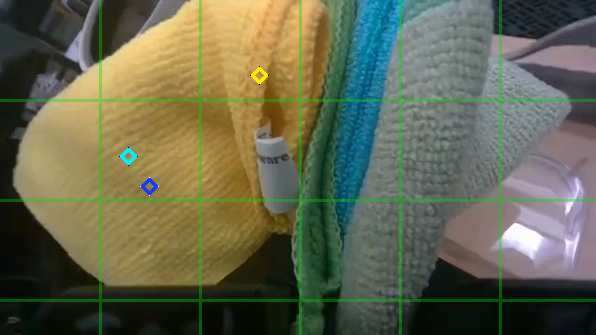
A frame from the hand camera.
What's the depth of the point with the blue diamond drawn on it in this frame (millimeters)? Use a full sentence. From the lens, the point with the blue diamond drawn on it is about 85 mm away.
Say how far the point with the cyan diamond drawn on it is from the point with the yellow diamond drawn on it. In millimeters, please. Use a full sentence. In the real scene, the point with the cyan diamond drawn on it and the point with the yellow diamond drawn on it are separated by 44 mm, point to point.
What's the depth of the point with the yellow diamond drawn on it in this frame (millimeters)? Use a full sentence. The estimated depth of the point with the yellow diamond drawn on it from the camera is 73 mm.
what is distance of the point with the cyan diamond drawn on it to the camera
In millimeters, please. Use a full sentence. Relative to the camera, the point with the cyan diamond drawn on it sits at a depth of 84 mm.
